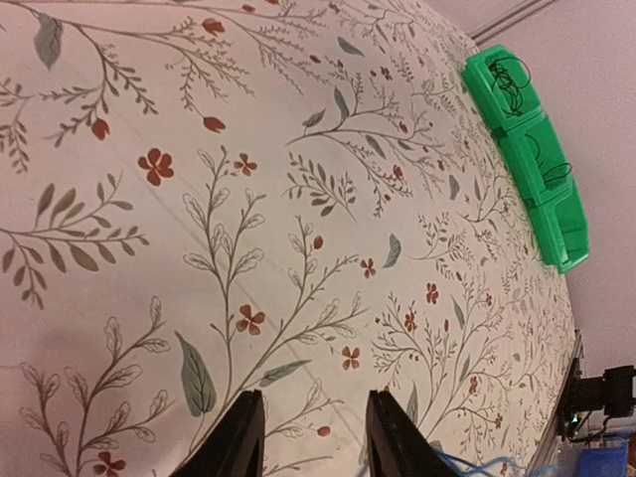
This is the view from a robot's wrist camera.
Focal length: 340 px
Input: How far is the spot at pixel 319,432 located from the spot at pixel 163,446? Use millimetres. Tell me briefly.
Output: Roughly 76 millimeters in a straight line.
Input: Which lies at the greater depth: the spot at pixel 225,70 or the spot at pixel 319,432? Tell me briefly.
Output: It would be the spot at pixel 225,70.
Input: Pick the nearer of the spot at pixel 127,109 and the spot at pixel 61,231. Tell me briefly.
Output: It looks like the spot at pixel 61,231 is nearer.
